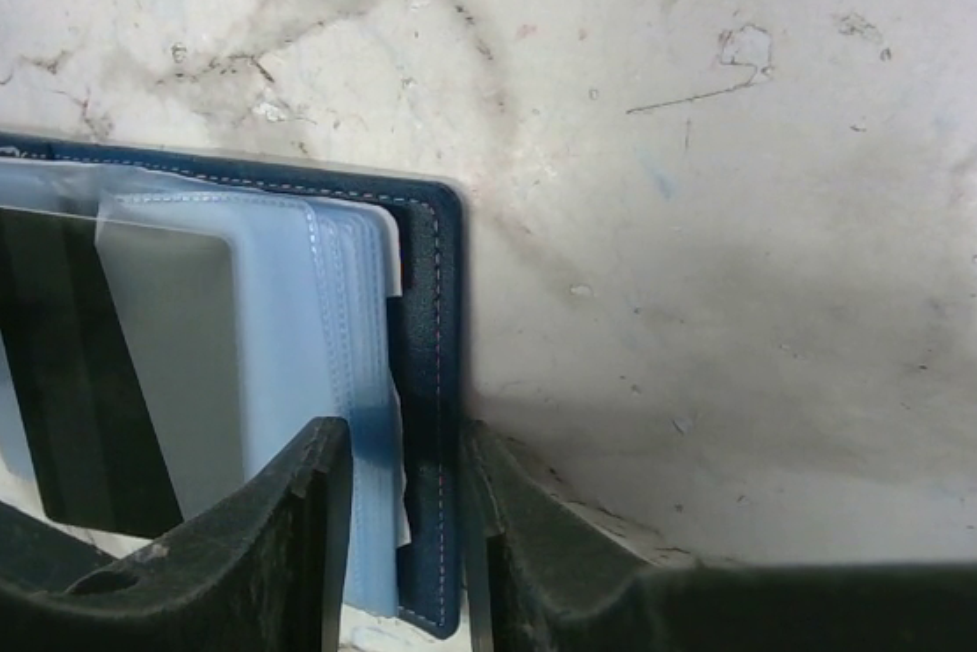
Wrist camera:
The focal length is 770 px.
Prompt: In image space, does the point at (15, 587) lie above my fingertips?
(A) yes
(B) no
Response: (B) no

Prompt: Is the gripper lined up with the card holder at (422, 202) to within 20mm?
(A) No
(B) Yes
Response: (A) No

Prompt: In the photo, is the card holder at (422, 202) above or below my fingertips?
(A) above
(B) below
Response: (A) above

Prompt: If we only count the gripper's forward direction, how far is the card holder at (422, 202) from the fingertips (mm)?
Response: 20mm.

